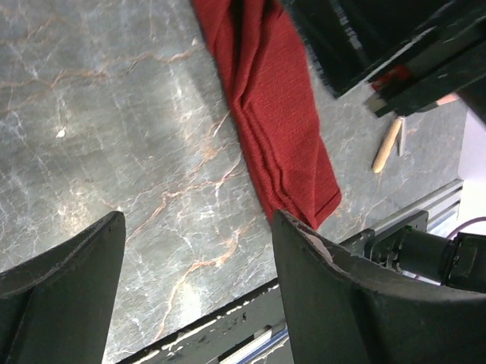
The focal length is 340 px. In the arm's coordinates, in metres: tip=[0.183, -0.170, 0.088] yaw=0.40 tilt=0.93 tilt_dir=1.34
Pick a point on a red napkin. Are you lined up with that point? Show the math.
Red napkin: at (256, 46)
Going straight down, the gripper lands at: (117, 186)
Error right in the image ≈ 0.077 m
Error up in the image ≈ 0.086 m
Image right, in the arm's axes = (cos(yaw), sin(yaw)) = (cos(0.40), sin(0.40)) = (0.921, 0.389)
Image up, in the arm's axes = (-sin(yaw), cos(yaw)) = (-0.389, 0.921)
Move = error right × image right + error up × image up = 0.077 × (0.921, 0.389) + 0.086 × (-0.389, 0.921) = (0.037, 0.109) m
Target = tip + move = (0.183, -0.170) + (0.037, 0.109) = (0.220, -0.061) m
Distance to move = √(0.037² + 0.109²) = 0.115 m
Lined up (within 0.02 m)? 0.115 ≥ 0.02, so no
